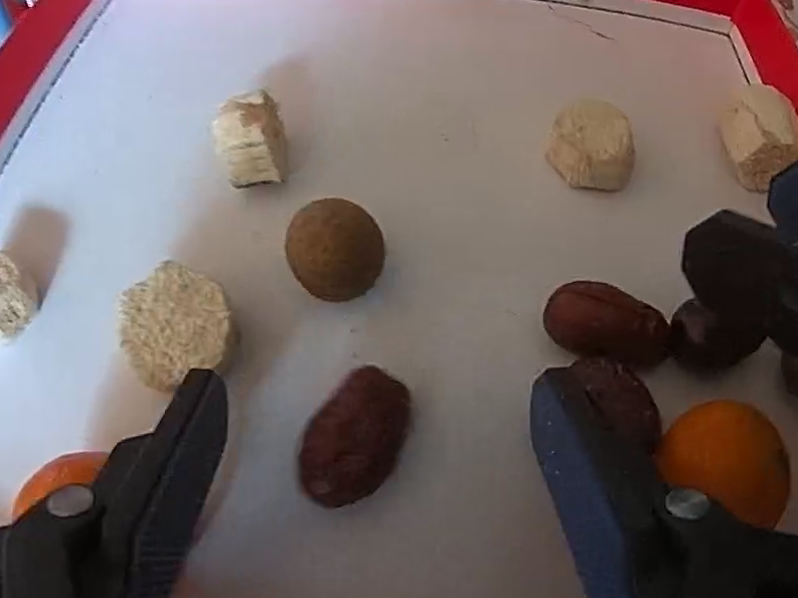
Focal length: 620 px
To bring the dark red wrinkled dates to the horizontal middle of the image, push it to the left.
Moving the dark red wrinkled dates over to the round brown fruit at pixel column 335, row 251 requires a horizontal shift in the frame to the left.
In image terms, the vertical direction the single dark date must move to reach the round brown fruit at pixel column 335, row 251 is up.
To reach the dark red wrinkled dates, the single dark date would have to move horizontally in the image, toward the right.
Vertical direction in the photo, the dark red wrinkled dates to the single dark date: down.
